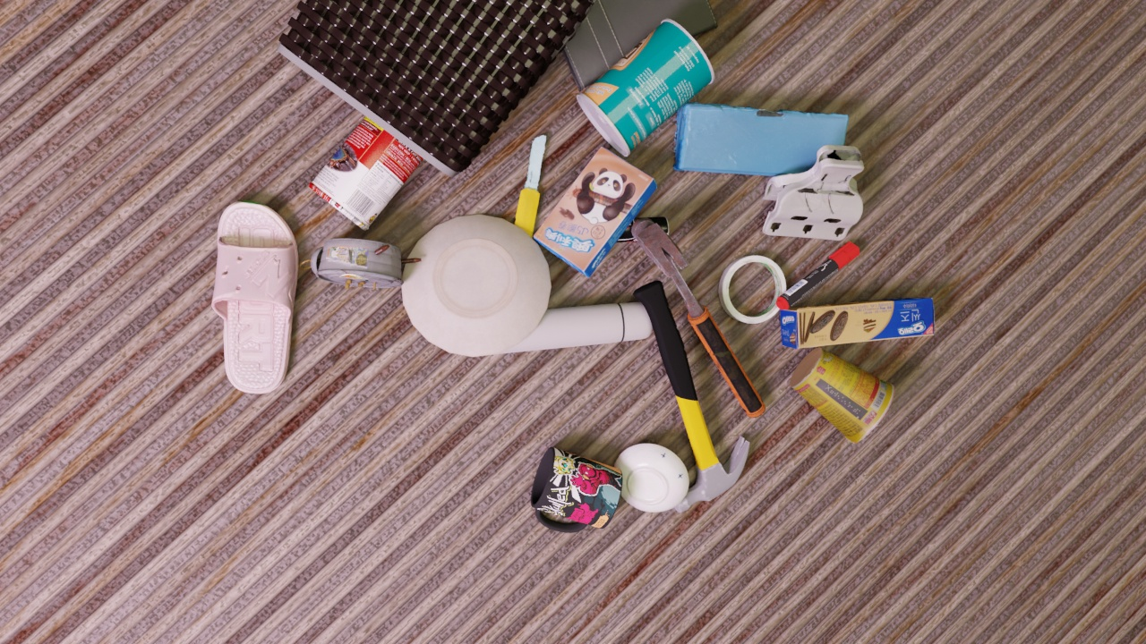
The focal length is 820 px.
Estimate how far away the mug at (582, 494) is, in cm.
109.0
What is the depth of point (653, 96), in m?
0.991
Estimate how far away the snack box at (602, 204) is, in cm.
106.4
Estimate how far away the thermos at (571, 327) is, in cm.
107.8
